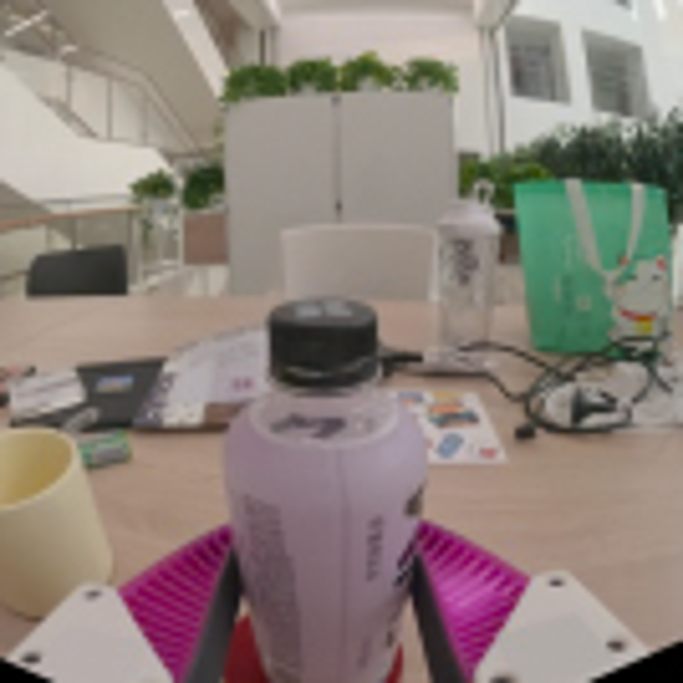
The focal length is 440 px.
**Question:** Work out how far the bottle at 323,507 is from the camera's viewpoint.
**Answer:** around 98 mm

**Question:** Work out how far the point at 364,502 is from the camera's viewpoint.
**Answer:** around 100 mm

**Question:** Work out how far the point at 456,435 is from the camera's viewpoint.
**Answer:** around 399 mm

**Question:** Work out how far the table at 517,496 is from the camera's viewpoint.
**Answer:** around 304 mm

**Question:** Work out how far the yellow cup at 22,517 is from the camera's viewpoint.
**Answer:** around 160 mm

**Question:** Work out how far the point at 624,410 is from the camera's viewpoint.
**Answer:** around 407 mm

